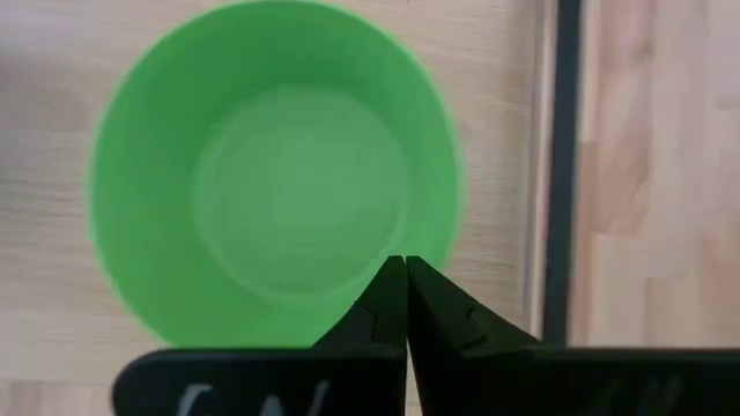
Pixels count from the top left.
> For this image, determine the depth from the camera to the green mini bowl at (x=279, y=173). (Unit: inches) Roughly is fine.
Around 6in.
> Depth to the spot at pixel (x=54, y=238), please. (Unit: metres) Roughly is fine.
Around 0.17m.
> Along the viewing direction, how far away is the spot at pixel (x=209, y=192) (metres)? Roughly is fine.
Around 0.16m.
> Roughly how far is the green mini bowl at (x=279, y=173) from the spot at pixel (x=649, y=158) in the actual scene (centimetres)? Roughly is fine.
Around 32cm.
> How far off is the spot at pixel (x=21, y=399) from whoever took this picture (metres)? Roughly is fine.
Around 0.17m.
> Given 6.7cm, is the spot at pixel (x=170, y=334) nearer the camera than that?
No.
